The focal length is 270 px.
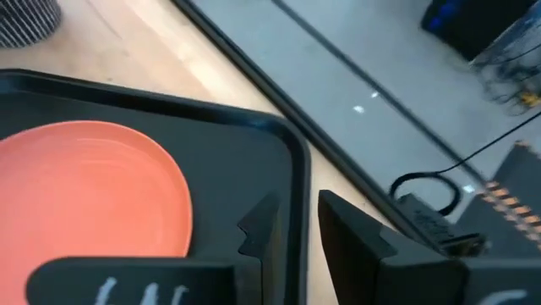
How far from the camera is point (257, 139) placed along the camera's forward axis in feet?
1.27

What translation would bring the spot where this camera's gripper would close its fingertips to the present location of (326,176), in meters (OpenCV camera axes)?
(0.065, 0.013, 0.269)

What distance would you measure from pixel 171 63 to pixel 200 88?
64 millimetres

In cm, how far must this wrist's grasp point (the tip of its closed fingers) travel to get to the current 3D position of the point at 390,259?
5.5

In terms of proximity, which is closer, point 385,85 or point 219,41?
point 219,41

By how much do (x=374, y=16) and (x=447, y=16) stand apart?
18.84 inches

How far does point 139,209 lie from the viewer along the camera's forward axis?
0.31 meters

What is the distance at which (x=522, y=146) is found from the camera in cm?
163.4

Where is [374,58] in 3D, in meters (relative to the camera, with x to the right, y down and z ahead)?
(0.667, -0.620, 1.763)

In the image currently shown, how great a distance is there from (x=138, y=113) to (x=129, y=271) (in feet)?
1.25

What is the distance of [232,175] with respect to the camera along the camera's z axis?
1.171ft

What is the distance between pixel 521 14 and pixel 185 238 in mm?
2198

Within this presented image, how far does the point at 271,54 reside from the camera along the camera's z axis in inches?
64.06

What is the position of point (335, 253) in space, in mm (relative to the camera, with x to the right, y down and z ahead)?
(20, 31, 84)

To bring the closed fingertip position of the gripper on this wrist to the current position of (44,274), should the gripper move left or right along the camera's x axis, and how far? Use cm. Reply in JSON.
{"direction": "left", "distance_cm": 4.0}

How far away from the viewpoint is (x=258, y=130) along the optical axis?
1.289ft

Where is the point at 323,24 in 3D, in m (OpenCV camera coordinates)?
(0.343, -0.862, 1.822)

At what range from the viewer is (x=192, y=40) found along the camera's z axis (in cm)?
43.9

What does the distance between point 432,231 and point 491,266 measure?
0.38 meters

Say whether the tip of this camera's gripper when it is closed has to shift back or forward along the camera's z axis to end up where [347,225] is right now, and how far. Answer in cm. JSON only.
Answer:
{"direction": "back", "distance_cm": 3.6}

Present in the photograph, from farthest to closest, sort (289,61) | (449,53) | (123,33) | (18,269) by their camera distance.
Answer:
1. (449,53)
2. (289,61)
3. (123,33)
4. (18,269)

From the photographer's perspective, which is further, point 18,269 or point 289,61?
point 289,61

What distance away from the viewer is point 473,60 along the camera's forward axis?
76.23 inches

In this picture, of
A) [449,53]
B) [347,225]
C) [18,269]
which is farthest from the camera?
[449,53]

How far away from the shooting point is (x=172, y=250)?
29.2 cm

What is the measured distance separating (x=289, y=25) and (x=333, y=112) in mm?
693
